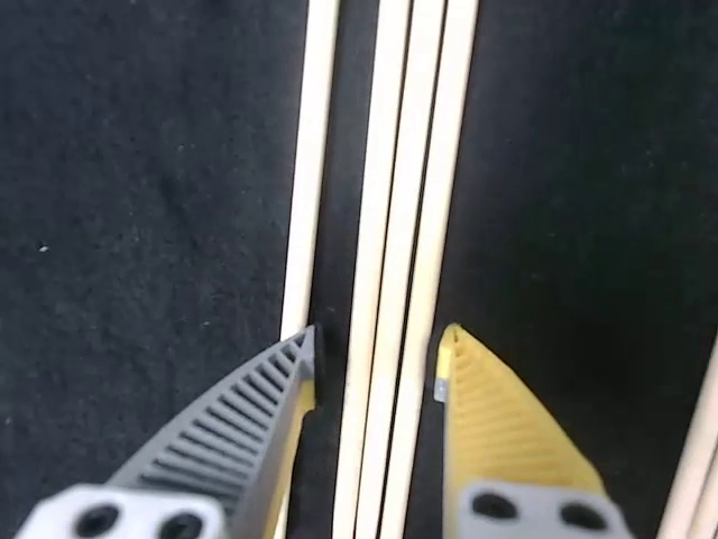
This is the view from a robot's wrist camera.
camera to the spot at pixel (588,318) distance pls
14.2 cm.

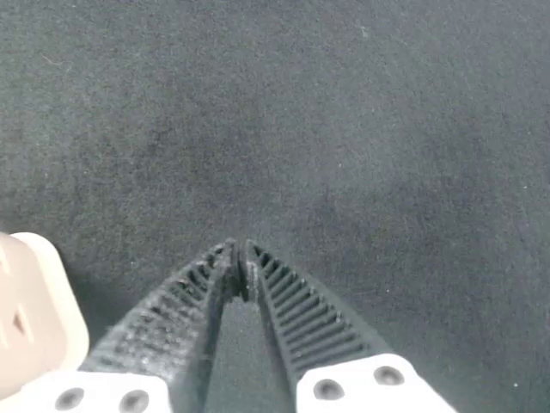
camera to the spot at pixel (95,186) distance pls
19.9 cm.

